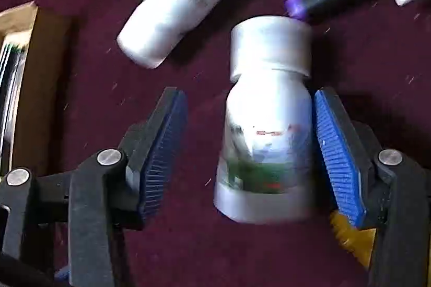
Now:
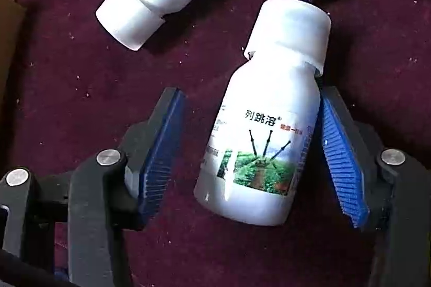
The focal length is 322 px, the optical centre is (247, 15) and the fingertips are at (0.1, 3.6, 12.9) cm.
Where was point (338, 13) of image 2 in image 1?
[337, 29]
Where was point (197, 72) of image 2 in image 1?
[211, 83]
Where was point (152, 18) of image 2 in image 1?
[169, 37]
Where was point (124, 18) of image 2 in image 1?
[143, 38]
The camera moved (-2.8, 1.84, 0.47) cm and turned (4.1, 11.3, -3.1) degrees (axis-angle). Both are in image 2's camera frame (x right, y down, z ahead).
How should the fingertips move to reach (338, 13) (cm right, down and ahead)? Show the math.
Match in image 1: (337, 29)
Lens distortion: small
With the camera's turn undone = (337, 29) rotated by (-4.1, -11.3, 3.1) degrees = (270, 54)
Parallax in x = 270 − 338 = -68 px
Pixels from centre = 270 − 247 = 23 px
Depth = (focal length × move right − pixels from centre × move ahead) ÷ parallax = (322 × (-2.8) − 23 × 0.47) ÷ (-68) = (-901.6 − 10.81) ÷ (-68) = -912.41 ÷ (-68) = 13.4 cm
Right of the camera = (x − centre x) × depth ÷ focal length = (338 − 247) × 13.4 ÷ 322 = 3.8 cm
Down from the camera = (y − centre y) × depth ÷ focal length = (13 − 15) × 13.4 ÷ 322 = -0.1 cm
Offset = (right, down, depth) − fingertips = (3.8, -0.1, 13.4) − (0.1, 3.6, 12.9) = (3.7, -3.7, 0.5) cm
Between the fingers? no
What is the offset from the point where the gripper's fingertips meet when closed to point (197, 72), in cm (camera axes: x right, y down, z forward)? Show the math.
Match in image 1: (211, 83)
Lens distortion: small
With the camera's turn undone = (211, 83) rotated by (-4.1, -11.3, 3.1) degrees = (138, 107)
Parallax in x = 138 − 197 = -59 px
Pixels from centre = 138 − 247 = -109 px
Depth = (focal length × move right − pixels from centre × move ahead) ÷ parallax = (322 × (-2.8) − (-109) × 0.47) ÷ (-59) = (-901.6 − (-51.23)) ÷ (-59) = -850.37 ÷ (-59) = 14.4 cm
Right of the camera = (x − centre x) × depth ÷ focal length = (197 − 247) × 14.4 ÷ 322 = -2.2 cm
Down from the camera = (y − centre y) × depth ÷ focal length = (72 − 15) × 14.4 ÷ 322 = 2.5 cm
Offset = (right, down, depth) − fingertips = (-2.2, 2.5, 14.4) − (0.1, 3.6, 12.9) = (-2.3, -1.1, 1.5) cm
Between the fingers? no
